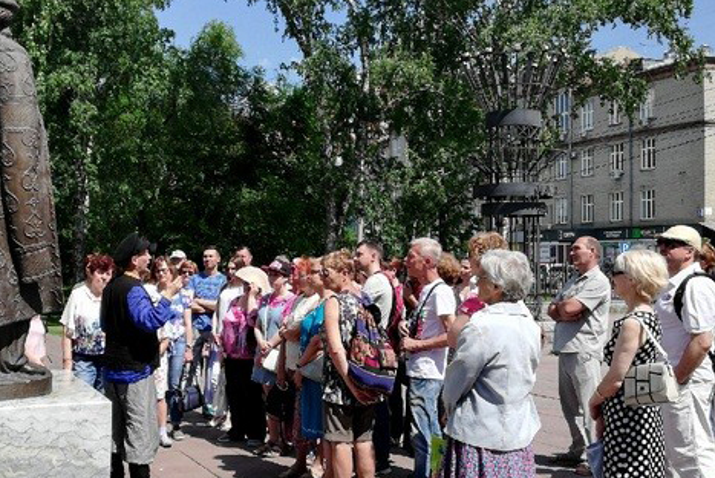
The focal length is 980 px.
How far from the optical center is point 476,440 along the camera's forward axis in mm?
4572

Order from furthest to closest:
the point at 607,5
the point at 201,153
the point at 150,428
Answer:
the point at 201,153 → the point at 607,5 → the point at 150,428

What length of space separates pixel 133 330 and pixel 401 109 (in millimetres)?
24490

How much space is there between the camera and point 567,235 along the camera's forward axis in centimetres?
6292

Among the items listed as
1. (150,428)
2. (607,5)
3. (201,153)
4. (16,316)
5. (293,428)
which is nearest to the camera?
(16,316)

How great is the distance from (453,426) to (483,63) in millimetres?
26277

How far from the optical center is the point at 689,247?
259 inches

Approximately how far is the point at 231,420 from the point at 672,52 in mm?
24066

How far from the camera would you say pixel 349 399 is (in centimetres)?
637

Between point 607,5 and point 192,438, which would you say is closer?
point 192,438

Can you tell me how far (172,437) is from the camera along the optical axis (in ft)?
32.1

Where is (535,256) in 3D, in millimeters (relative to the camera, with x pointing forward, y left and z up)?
(23768, -4235, -421)

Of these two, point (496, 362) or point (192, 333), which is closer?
point (496, 362)

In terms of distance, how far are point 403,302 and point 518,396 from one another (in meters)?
3.51

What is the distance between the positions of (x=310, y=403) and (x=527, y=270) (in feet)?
9.30

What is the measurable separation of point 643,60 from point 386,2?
110 ft

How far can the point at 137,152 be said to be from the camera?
110 ft

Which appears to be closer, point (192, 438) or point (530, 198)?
point (192, 438)

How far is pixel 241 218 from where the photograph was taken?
3643 centimetres

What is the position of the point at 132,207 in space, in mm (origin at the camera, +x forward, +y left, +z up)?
(32770, 7662, 1067)

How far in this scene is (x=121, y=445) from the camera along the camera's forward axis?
23.6 feet

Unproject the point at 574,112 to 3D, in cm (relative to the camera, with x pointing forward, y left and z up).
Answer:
(3197, -697, 407)

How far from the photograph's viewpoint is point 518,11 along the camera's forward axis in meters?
28.9
